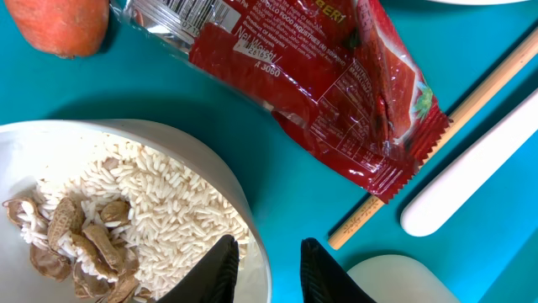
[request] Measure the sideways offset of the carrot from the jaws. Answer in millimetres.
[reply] left 63 millimetres
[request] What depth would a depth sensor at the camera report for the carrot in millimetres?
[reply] approximately 84 millimetres
